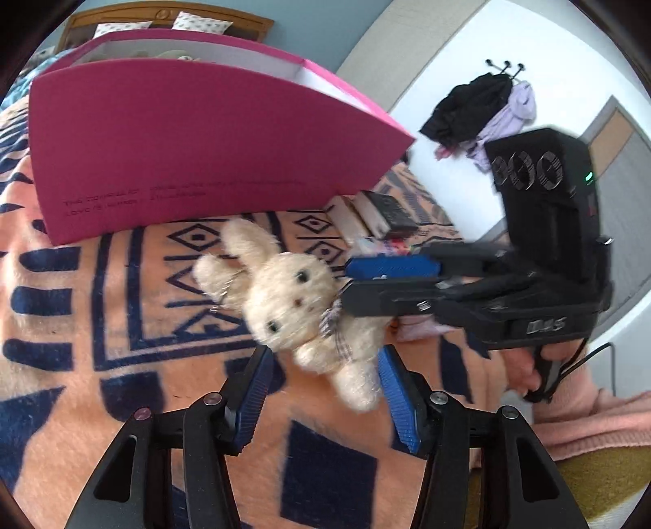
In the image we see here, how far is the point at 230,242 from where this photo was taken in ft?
0.357

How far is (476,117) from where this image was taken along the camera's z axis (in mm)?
965

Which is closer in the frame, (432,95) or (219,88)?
(219,88)

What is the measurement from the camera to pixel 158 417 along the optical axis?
65 mm

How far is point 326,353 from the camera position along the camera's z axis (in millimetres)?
119

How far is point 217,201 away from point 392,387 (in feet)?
0.508

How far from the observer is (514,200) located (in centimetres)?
12.0

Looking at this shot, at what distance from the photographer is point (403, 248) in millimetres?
225

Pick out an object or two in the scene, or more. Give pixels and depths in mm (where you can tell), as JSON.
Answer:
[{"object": "cream plush bunny", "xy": [293, 296], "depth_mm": 112}, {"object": "pink box", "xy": [183, 142], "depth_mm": 99}, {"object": "pink sleeve", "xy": [589, 419]}]

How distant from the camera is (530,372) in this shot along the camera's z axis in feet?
0.429

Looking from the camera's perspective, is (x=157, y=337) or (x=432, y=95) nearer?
(x=157, y=337)

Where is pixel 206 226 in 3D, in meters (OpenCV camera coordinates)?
(-0.083, -0.041, 0.154)

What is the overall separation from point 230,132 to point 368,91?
86.11 inches

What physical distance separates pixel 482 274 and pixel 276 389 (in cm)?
14.8

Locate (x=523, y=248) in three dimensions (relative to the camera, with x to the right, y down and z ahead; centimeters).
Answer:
(12.8, -2.6, 12.6)

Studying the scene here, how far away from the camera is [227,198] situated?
0.158 metres

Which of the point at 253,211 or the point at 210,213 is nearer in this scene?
the point at 210,213

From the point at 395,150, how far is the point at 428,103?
1.713 metres
